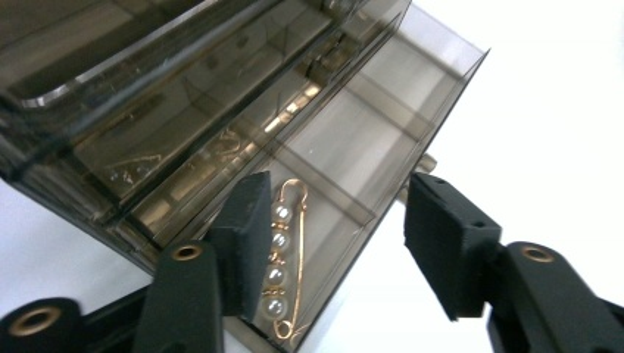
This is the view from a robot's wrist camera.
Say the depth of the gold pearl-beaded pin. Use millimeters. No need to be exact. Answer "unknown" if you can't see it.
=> Around 156 mm.
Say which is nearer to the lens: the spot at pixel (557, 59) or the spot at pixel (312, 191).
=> The spot at pixel (312, 191).
